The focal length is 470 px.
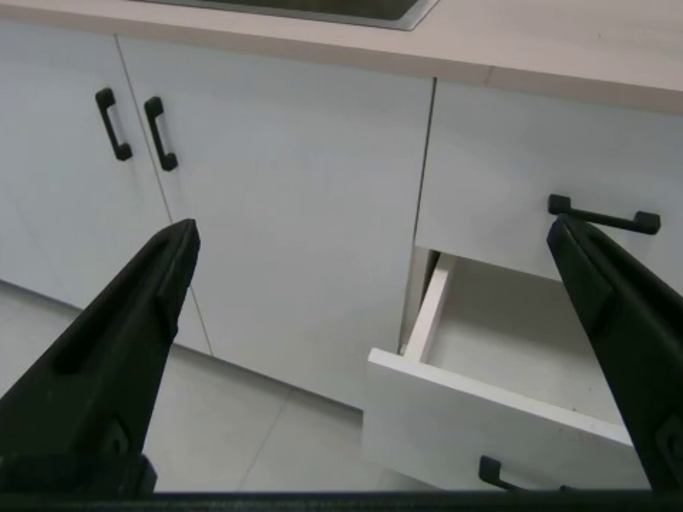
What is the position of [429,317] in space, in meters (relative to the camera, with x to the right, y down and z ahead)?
(0.104, 0.074, 0.554)

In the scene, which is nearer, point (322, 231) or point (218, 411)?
point (322, 231)

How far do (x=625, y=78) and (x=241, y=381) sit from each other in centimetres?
88.1

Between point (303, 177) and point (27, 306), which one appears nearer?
point (303, 177)

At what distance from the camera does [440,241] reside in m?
0.574

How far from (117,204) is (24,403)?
2.498ft

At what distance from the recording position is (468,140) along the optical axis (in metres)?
0.482

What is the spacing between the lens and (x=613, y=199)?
0.466 metres

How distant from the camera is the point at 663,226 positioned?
0.464 metres

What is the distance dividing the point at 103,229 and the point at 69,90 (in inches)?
10.08

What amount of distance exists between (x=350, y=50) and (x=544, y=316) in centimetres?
50.8

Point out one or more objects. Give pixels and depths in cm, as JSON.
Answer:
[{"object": "open white drawer", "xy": [458, 377], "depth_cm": 44.9}]

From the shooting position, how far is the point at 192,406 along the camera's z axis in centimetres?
97.6

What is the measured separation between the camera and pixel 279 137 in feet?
1.854

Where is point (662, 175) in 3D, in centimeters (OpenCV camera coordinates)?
(30.4, -7.6, 43.6)

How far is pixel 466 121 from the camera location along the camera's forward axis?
1.547 ft

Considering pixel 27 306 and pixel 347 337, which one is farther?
pixel 27 306

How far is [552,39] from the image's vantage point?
481mm
